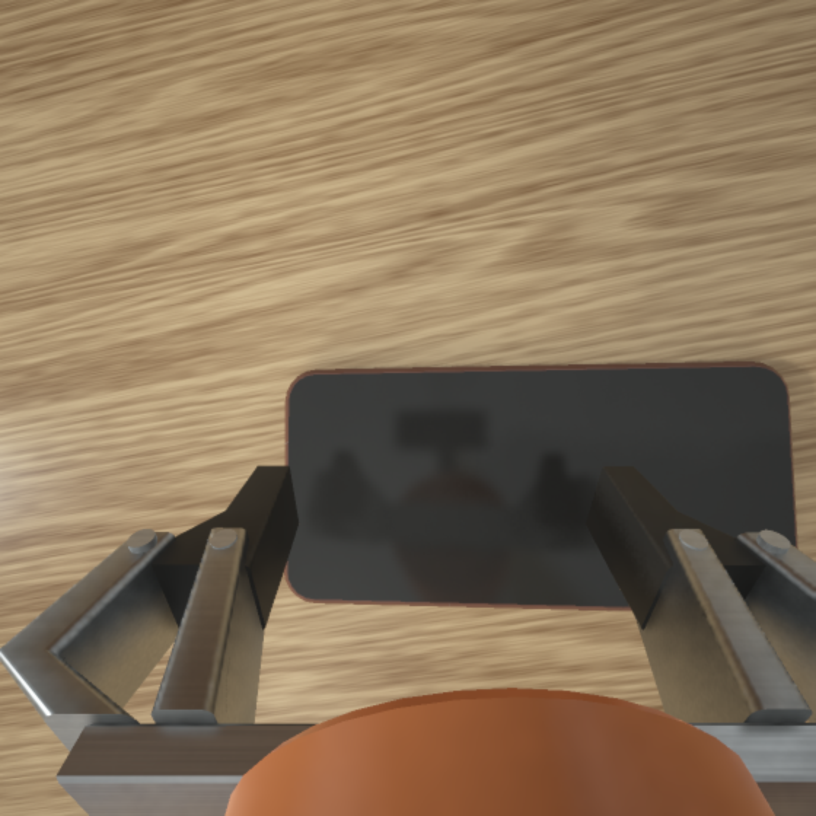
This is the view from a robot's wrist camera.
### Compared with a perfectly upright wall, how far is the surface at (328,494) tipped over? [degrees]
90 degrees.

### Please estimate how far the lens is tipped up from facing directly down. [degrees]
5 degrees.

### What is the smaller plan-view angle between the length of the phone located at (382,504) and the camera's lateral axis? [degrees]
0 degrees.

